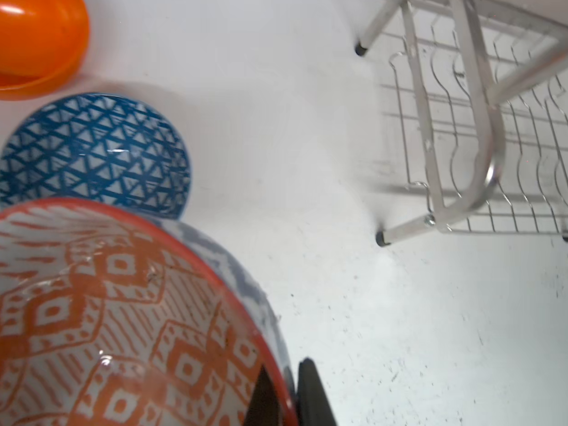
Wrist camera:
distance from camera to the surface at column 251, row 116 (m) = 0.318
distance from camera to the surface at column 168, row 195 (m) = 0.251
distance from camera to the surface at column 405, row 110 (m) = 0.389
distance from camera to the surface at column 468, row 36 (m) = 0.222
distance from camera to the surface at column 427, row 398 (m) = 0.315
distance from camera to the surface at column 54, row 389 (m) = 0.113
